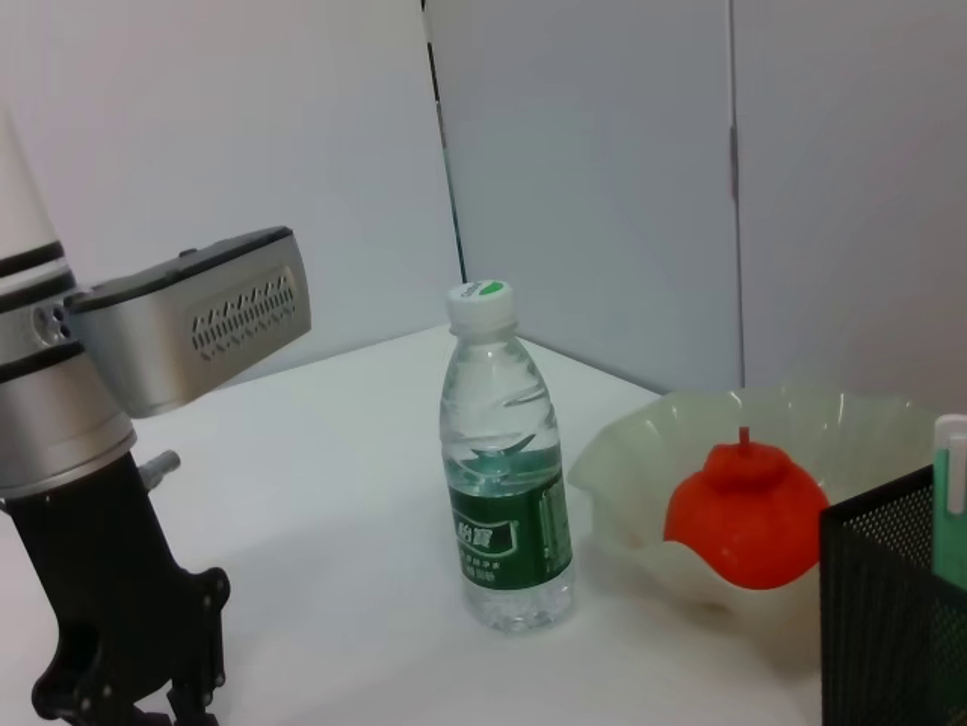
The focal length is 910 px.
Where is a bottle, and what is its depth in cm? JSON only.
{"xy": [505, 481], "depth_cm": 44.2}
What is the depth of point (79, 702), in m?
0.332
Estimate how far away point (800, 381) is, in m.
0.611
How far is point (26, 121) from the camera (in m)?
0.766
